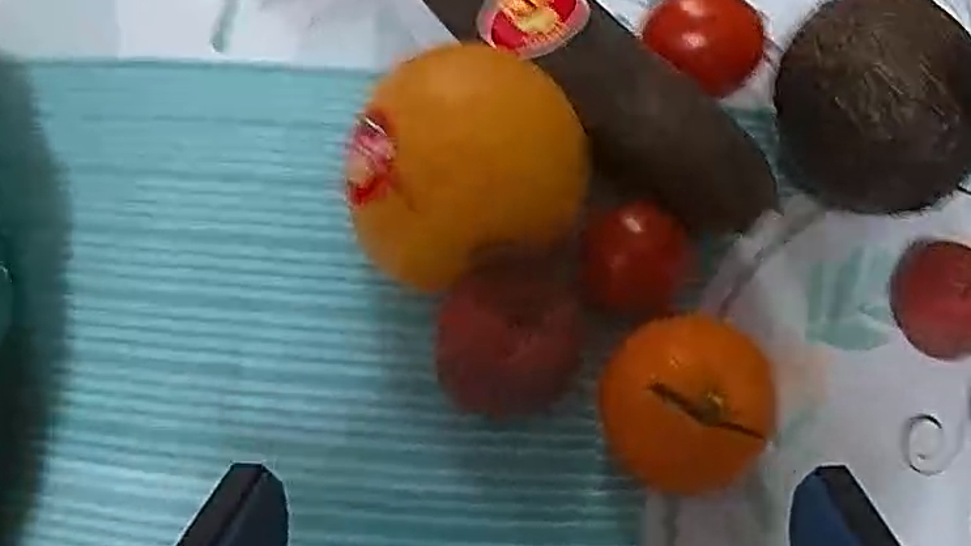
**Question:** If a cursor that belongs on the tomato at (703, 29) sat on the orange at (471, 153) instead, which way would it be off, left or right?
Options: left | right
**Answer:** left

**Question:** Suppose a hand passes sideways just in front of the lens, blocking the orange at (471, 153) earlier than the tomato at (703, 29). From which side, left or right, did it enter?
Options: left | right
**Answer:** left

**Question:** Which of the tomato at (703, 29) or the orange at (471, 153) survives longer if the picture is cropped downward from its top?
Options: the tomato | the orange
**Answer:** the orange

